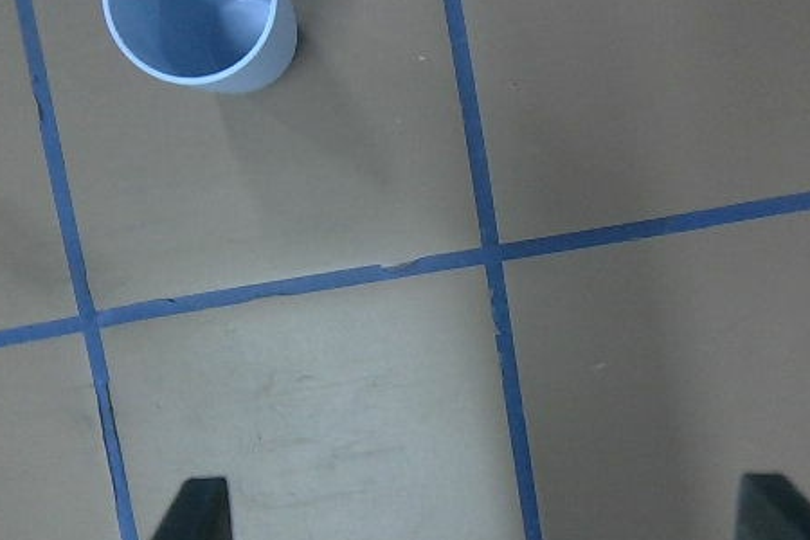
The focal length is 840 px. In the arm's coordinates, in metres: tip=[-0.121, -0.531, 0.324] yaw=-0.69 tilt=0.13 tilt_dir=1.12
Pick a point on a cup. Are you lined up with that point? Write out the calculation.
Cup: at (197, 4)
Spot straight below the gripper: (473, 313)
Offset right in the picture ~ -0.147 m
Offset up in the picture ~ 0.172 m
Picture right, in the arm's axes = (cos(yaw), sin(yaw)) = (cos(-0.69), sin(-0.69)) = (0.771, -0.637)
Picture up, in the arm's axes = (-sin(yaw), cos(yaw)) = (0.637, 0.771)
Move = offset right * picture right + offset up * picture up = -0.147 * (0.771, -0.637) + 0.172 * (0.637, 0.771) = (-0.004, 0.226) m
Target = tip + move = (-0.121, -0.531) + (-0.004, 0.226) = (-0.125, -0.305) m
Length of the move = sqrt((-0.004)**2 + 0.226**2) = 0.226 m
Lined up (within 0.02 m)? 0.226 >= 0.02, so no
